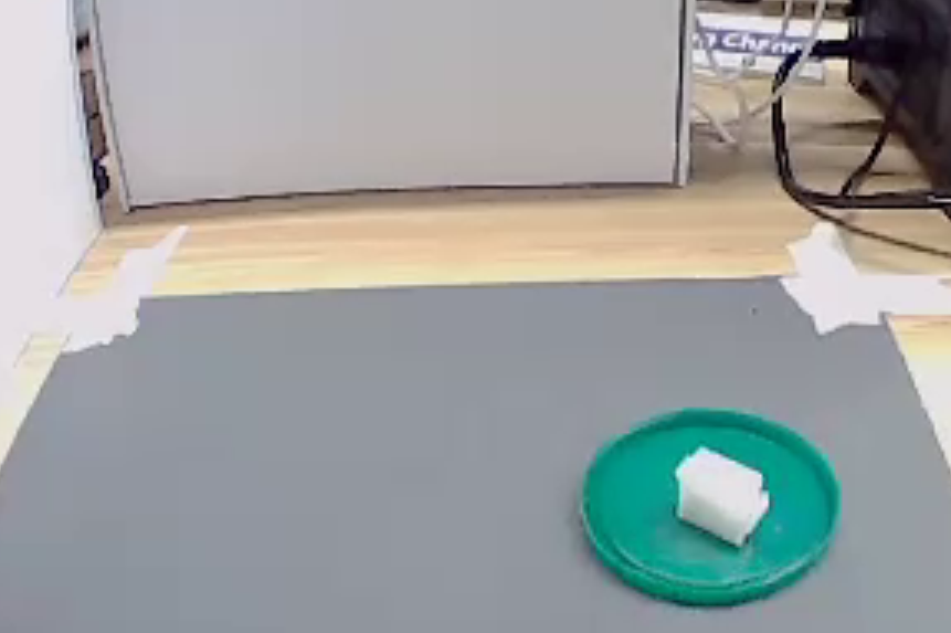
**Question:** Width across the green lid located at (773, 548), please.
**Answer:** Approximately 87 mm.

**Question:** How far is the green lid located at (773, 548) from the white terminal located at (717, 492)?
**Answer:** Roughly 26 mm.

